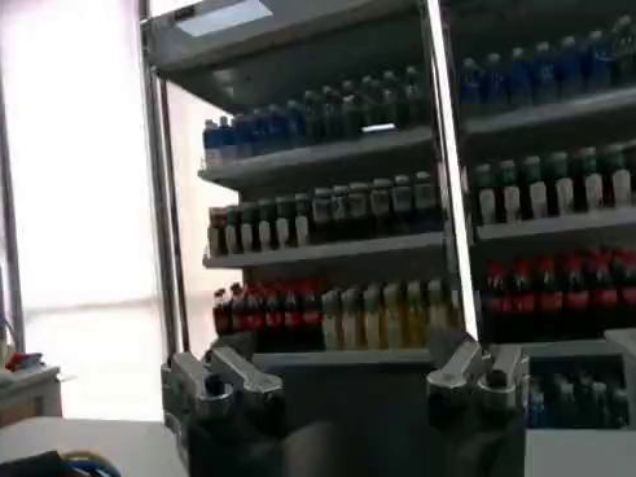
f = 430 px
In terms of distance to the camera, between the spot at pixel (x=520, y=204) and the spot at pixel (x=114, y=278) the larger belongs to the spot at pixel (x=114, y=278).
From the lens, the spot at pixel (x=214, y=81) is about 6 feet away.
The photo places the spot at pixel (x=78, y=121) at a depth of 9 feet.
Measured from the camera, the spot at pixel (x=622, y=173) is 4 feet away.
As far as I can tell, the spot at pixel (x=83, y=309) is 9 feet from the camera.
distance from the spot at pixel (x=214, y=81) to the spot at pixel (x=78, y=121) is roughly 5 feet
As the crow flies, the spot at pixel (x=622, y=173) to the spot at pixel (x=520, y=204) is 1 foot.
